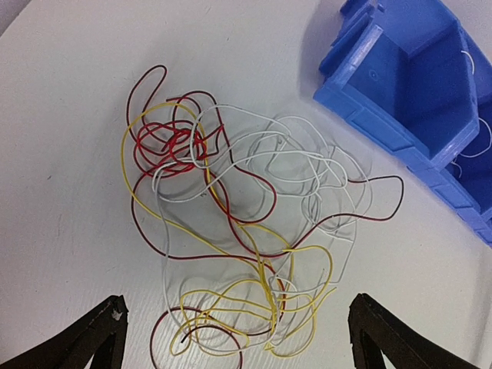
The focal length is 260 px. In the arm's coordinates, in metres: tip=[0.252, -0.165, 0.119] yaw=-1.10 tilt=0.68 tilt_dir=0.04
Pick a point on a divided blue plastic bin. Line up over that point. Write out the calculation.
Divided blue plastic bin: pixel (402, 84)
Spot straight below the gripper: (192, 267)
Offset right in the picture ≈ 0.284 m
Offset up in the picture ≈ 0.228 m
Picture right, in the arm's axes = (cos(yaw), sin(yaw)) = (cos(-1.10), sin(-1.10)) = (0.454, -0.891)
Picture up, in the arm's axes = (-sin(yaw), cos(yaw)) = (0.891, 0.454)
Move = offset right × picture right + offset up × picture up = 0.284 × (0.454, -0.891) + 0.228 × (0.891, 0.454) = (0.332, -0.150) m
Target = tip + move = (0.252, -0.165) + (0.332, -0.150) = (0.584, -0.315) m
Distance to move = √(0.332² + (-0.150)²) = 0.364 m
Lined up to begin with (within 0.02 m)? 0.364 ≥ 0.02, so no
